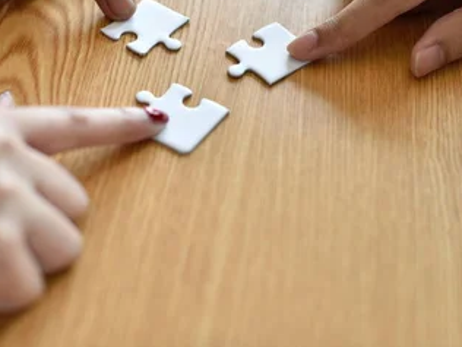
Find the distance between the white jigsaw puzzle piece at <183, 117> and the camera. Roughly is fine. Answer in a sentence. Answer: The white jigsaw puzzle piece at <183, 117> has a depth from the camera of 58 cm.
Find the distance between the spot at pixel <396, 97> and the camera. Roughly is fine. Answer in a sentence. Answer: The spot at pixel <396, 97> has a depth from the camera of 60 cm.
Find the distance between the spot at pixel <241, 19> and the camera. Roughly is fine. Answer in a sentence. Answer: The spot at pixel <241, 19> has a depth from the camera of 63 cm.
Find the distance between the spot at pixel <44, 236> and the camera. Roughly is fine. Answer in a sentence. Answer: The spot at pixel <44, 236> has a depth from the camera of 51 cm.
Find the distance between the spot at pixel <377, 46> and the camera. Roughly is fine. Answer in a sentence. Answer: The spot at pixel <377, 46> has a depth from the camera of 62 cm.
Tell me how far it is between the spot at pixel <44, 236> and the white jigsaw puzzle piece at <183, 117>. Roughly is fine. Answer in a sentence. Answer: Measured point to point, the spot at pixel <44, 236> and the white jigsaw puzzle piece at <183, 117> are 9 cm apart.
